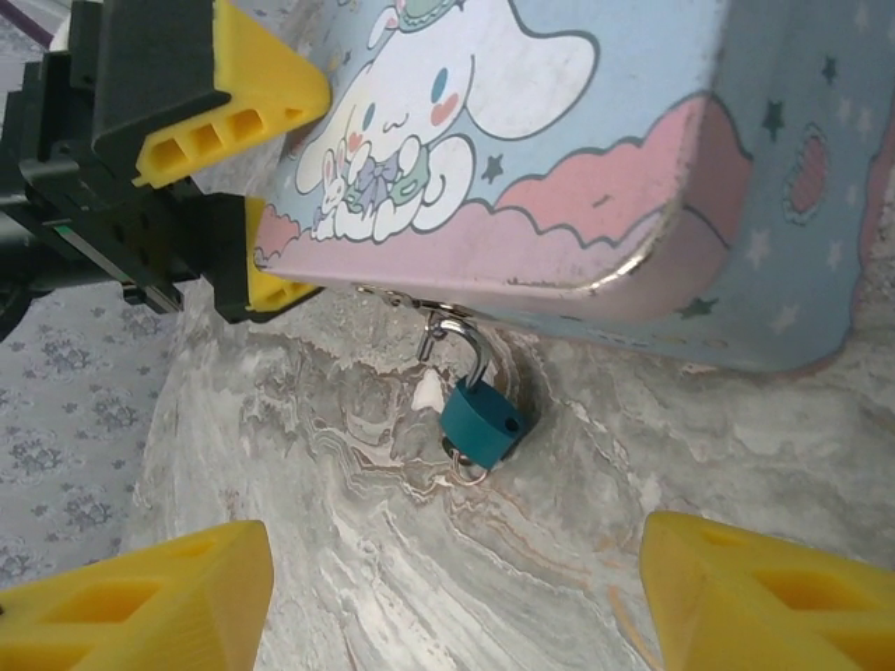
For alignment with the padlock, what lateral step should the arm take? Round it.
Approximately 1 cm to the right.
Work out how far the padlock is from the camera's viewpoint. Round it.
The depth is 16 cm.
